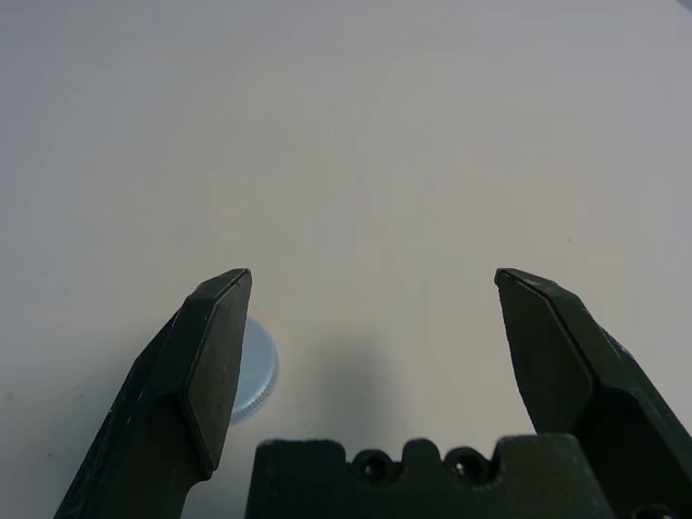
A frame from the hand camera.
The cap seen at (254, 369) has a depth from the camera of 17cm.
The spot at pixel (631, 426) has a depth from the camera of 7cm.
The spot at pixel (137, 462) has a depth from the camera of 7cm.
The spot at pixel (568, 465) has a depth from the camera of 6cm.
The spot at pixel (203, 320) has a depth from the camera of 9cm.
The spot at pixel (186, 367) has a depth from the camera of 8cm.
